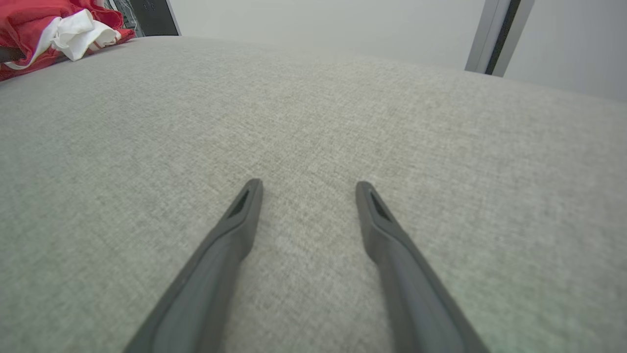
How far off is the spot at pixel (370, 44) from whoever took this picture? 49.5 centimetres
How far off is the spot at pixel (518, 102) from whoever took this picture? 15.9 centimetres
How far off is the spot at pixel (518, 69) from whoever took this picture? 39.0 centimetres
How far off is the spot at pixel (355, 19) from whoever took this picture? 48.3 centimetres
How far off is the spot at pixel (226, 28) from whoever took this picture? 70.2 centimetres
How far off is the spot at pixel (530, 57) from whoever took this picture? 37.2 centimetres
